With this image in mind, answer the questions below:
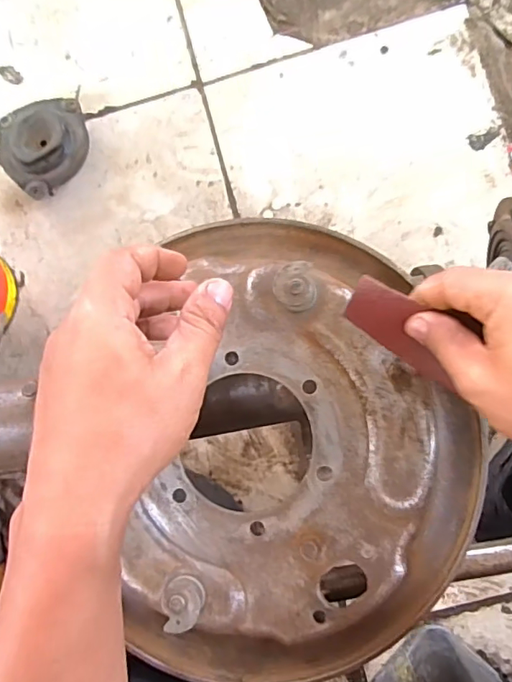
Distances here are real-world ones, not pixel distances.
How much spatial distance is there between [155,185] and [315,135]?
0.800 ft

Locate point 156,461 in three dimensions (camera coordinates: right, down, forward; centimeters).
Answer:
(-4.3, 5.2, 22.1)

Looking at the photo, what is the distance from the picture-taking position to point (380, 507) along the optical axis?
1.041ft

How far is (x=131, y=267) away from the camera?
0.260 metres

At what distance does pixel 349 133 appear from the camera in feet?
2.452

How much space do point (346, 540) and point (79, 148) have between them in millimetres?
673

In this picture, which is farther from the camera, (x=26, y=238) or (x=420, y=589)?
(x=26, y=238)

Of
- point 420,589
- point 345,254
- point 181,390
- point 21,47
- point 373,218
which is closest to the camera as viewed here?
point 181,390

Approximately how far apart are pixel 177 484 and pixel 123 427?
145 mm

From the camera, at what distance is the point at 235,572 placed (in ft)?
1.074

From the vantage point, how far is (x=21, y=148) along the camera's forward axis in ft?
2.503

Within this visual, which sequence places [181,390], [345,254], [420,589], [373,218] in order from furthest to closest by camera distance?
1. [373,218]
2. [345,254]
3. [420,589]
4. [181,390]

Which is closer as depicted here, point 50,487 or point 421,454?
point 50,487

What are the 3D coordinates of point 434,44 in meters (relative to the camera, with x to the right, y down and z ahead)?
(0.255, -0.420, 0.742)

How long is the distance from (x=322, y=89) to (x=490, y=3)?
0.275 m

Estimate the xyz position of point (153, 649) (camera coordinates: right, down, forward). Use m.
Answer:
(-0.068, 0.206, 0.336)

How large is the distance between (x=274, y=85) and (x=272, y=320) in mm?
554

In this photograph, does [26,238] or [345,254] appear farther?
[26,238]

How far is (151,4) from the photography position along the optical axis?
81.5cm

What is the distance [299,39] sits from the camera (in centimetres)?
78.1

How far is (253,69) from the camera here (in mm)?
783

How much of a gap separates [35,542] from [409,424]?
22.1 cm

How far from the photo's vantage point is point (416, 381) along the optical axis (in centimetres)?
32.6
